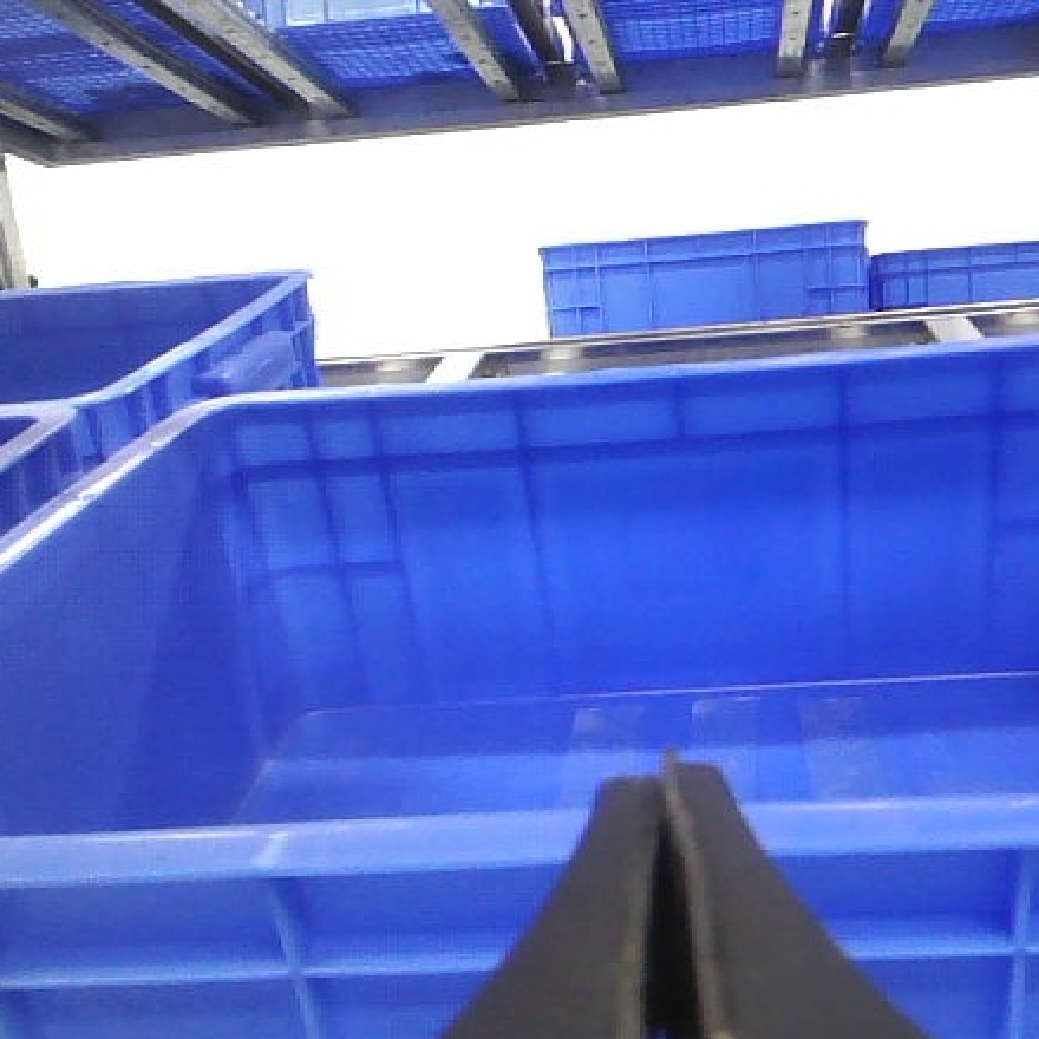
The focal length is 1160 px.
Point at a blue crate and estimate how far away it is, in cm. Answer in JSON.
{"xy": [806, 270], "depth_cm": 153.7}
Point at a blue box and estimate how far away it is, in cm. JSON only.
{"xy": [985, 272], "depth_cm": 186.3}
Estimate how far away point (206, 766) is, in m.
0.480
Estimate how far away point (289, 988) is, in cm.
23.2
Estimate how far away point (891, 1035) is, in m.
0.070
